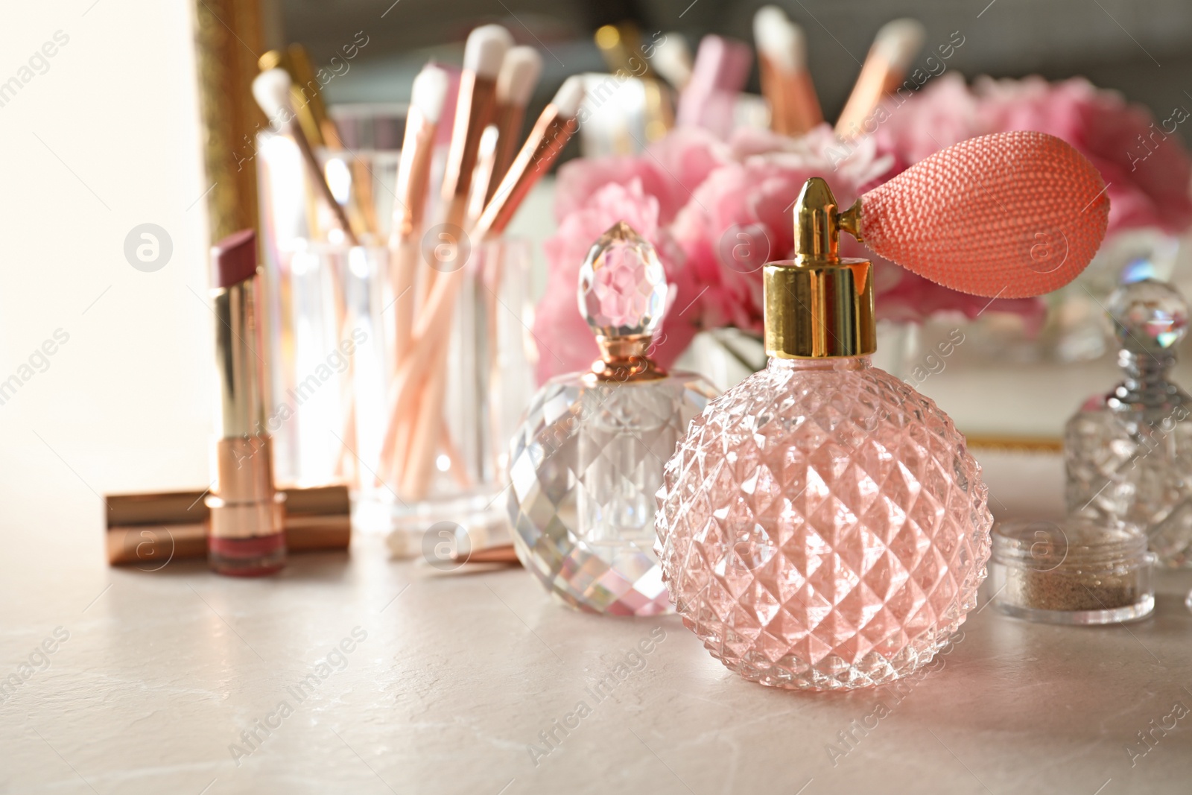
Q: I'd like the distance from the camera to the rose gold lipstick tube.
(A) 85 centimetres (B) 41 centimetres (C) 175 centimetres (D) 362 centimetres
A: B
Q: The makeup brush at (446,294) vs the crystal cut glass bottle at (824,496): is the first one nearer the camera?
(A) Yes (B) No
A: B
Q: Measure how far the crystal cut glass bottle at (824,496) and the makeup brush at (446,294) are from each other.
(A) 38 centimetres (B) 14 centimetres (C) 63 centimetres (D) 23 centimetres
A: B
Q: nearer the camera? the surface at (1149,138) or the surface at (495,229)
(A) the surface at (495,229) (B) the surface at (1149,138)
A: A
Q: Which of the surface at (1165,436) and the surface at (71,7) is at the front, depth-wise?
(A) the surface at (71,7) (B) the surface at (1165,436)
A: B
Q: Tell me how far it is between the surface at (1165,436) and the rose gold lipstick tube at (241,425).
(A) 4 centimetres (B) 2 centimetres (C) 20 centimetres (D) 9 centimetres
A: C
Q: please estimate depth for the lipstick cap lying flat
(A) 21 centimetres (B) 42 centimetres
A: B
